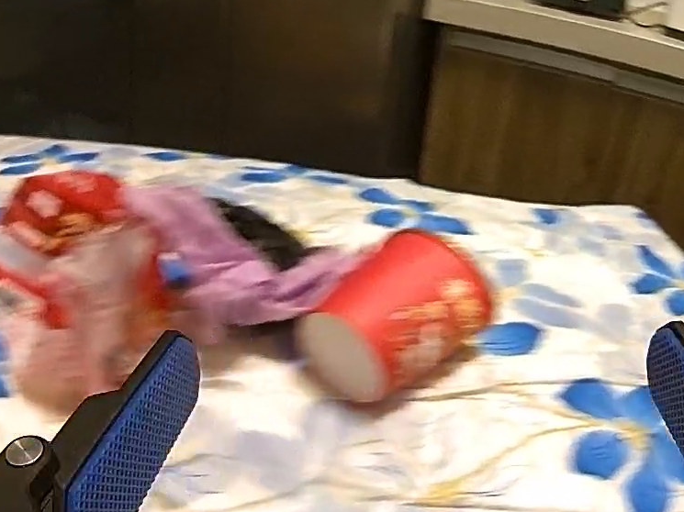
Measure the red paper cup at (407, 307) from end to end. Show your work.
True size ≈ 9.6 cm
Opposite edges: (324, 383), (465, 257)
Apparent size = √((465 - 324)² + (383 - 257)²) = 189 px
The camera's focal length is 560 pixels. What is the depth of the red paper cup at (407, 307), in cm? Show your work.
Distance = focal length × true size / apparent size = 560 × 9.6 / 189 = 28.4 cm
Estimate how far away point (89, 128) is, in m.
1.212
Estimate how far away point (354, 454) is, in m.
0.229
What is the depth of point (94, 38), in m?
1.142
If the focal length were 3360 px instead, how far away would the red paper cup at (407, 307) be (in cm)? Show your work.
Distance = focal length × true size / apparent size = 3360 × 9.6 / 189 = 170.7 cm
